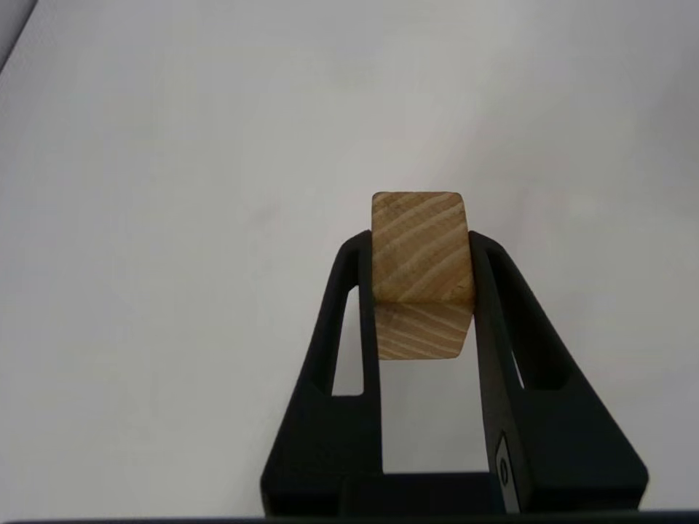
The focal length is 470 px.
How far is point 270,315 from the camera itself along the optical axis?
0.812ft

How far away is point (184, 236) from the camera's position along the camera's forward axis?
9.84 inches

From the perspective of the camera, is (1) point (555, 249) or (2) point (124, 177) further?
(2) point (124, 177)

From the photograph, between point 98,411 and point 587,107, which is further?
point 98,411

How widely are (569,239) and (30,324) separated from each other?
28.5 cm

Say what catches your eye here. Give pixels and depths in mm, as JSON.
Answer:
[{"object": "triangular block", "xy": [421, 276], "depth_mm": 118}]

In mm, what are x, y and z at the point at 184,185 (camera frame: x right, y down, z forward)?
(-84, -39, 248)

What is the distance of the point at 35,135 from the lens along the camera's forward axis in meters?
0.255

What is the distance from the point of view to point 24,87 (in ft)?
0.833

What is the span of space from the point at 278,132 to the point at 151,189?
0.072 metres

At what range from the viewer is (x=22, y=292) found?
260 millimetres

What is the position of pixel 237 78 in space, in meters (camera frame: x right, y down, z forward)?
(-0.056, -0.093, 0.243)

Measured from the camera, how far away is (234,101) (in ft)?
0.800

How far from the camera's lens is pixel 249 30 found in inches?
9.50

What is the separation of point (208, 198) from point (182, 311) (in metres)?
0.060

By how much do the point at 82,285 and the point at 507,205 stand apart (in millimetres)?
224

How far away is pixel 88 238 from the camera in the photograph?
0.837 feet
